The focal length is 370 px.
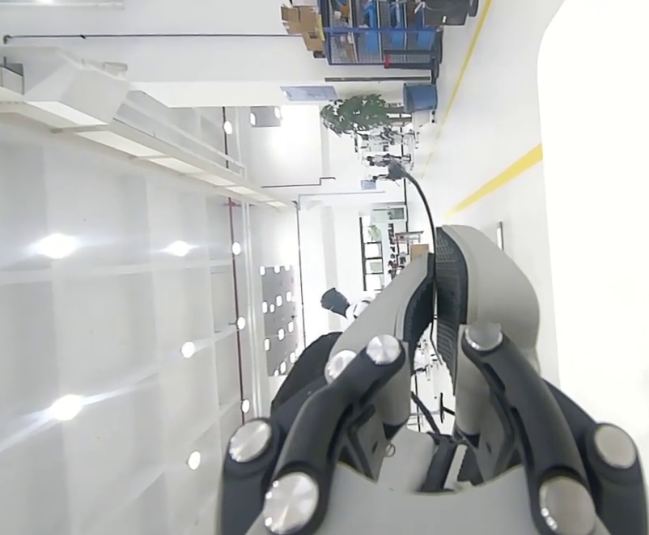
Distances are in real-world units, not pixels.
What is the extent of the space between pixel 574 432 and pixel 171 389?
6525 millimetres

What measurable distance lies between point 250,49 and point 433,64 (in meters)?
2.359

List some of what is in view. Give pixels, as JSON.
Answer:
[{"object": "zip tie", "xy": [429, 211]}]

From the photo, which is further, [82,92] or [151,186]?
[151,186]

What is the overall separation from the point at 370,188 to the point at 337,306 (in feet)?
14.941

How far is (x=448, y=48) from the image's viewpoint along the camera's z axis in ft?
13.157

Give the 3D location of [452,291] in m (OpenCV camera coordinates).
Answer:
(0.039, 0.007, 0.105)

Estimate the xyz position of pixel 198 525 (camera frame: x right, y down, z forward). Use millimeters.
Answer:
(-1658, 3749, 6262)

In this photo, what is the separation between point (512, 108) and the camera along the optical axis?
218.1 cm

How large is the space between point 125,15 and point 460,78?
3.963m

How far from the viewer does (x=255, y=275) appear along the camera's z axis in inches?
304.71

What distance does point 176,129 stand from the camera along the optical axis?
635.4 centimetres

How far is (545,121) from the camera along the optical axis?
18.71 inches

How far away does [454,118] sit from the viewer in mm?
3934

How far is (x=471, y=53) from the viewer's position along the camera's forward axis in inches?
122.13

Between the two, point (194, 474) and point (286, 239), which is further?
point (286, 239)

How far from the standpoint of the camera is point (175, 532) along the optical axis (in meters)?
5.860

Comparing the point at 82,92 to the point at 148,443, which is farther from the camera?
the point at 148,443
